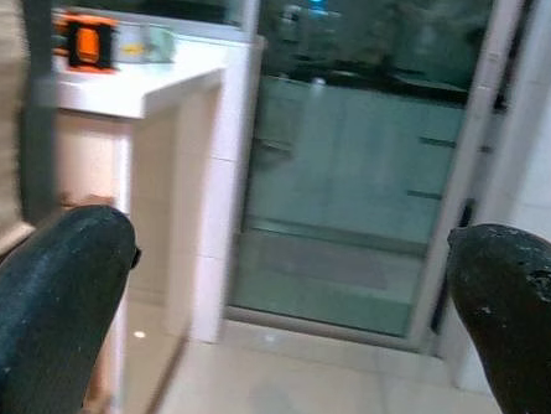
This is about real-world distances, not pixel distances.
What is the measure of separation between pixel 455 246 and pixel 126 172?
0.657m

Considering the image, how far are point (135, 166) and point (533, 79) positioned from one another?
0.830 meters

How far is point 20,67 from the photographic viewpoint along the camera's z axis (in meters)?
0.455

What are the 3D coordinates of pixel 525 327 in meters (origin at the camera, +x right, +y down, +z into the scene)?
(0.037, 0.018, 0.078)

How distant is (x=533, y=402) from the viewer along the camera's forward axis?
0.250 ft

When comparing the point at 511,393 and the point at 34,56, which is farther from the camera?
the point at 34,56

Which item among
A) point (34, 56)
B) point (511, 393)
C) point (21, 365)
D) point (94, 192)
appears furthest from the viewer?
point (94, 192)

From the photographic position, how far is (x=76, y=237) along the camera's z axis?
0.256 ft

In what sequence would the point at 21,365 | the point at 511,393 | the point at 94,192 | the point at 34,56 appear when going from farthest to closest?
the point at 94,192 > the point at 34,56 > the point at 511,393 > the point at 21,365

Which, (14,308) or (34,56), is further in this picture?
(34,56)

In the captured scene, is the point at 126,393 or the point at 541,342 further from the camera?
the point at 126,393

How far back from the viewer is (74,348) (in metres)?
0.072

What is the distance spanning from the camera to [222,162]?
1.136 m

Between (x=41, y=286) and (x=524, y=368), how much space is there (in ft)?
0.233

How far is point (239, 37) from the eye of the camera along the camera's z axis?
3.532ft

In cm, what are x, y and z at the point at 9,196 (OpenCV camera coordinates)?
(-26.1, -1.0, 47.7)

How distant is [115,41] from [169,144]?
7.35 inches

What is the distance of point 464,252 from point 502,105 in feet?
3.860

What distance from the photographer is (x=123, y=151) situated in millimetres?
695

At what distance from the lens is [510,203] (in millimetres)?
1117

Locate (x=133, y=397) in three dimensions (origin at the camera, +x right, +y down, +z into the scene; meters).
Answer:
(-0.254, 0.338, 0.888)

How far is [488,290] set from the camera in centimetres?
8.4
